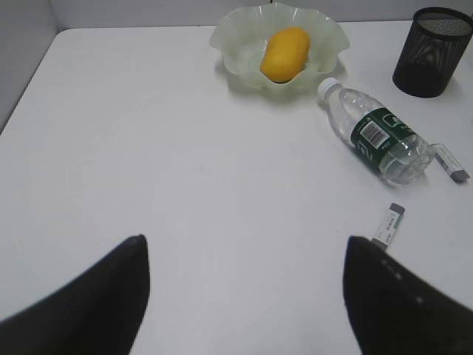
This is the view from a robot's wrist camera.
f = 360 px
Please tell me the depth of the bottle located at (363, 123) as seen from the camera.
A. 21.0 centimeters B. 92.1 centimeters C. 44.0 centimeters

C

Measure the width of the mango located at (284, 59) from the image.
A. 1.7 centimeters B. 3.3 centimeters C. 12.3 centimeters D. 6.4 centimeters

D

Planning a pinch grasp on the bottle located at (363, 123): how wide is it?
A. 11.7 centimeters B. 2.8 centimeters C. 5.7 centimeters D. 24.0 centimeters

C

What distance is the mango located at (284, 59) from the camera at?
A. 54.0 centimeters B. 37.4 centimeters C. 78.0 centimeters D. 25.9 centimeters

A

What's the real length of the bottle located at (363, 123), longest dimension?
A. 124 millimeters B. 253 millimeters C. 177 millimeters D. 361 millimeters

C

